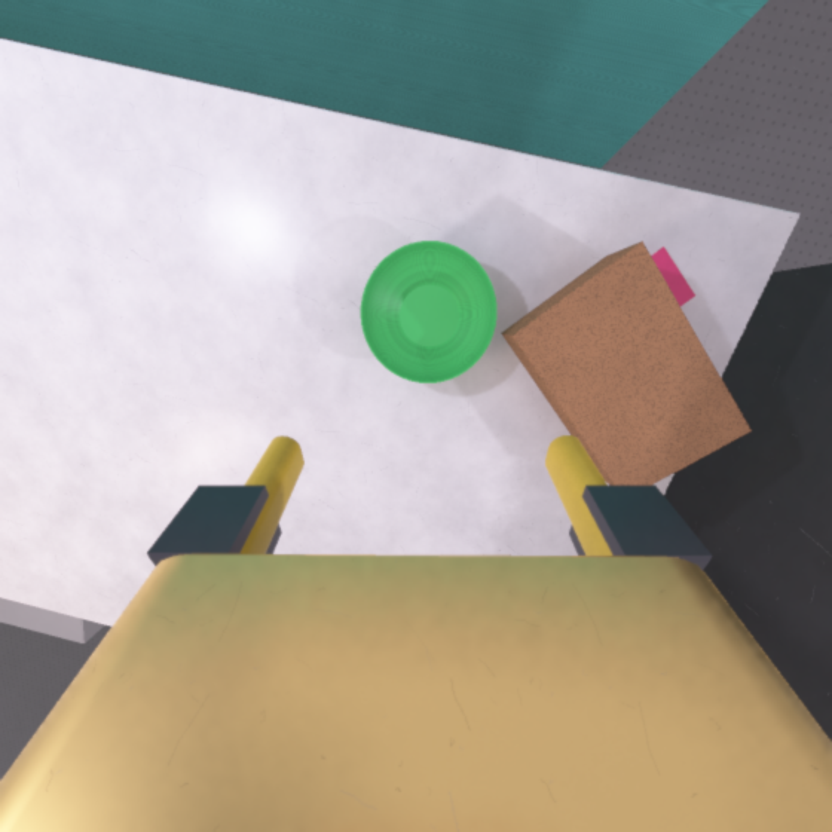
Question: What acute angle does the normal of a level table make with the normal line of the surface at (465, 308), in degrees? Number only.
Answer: 37

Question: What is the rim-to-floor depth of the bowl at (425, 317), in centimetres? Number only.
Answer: 3.5

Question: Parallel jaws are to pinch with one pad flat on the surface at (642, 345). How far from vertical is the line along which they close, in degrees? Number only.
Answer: 0

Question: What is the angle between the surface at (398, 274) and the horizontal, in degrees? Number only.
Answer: 42

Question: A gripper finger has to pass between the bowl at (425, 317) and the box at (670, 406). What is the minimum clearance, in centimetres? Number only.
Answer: 1.3

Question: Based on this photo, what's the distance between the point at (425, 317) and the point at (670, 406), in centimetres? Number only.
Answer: 26.5

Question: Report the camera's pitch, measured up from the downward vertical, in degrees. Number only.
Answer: 16

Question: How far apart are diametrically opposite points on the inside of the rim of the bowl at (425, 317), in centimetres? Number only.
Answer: 14.0

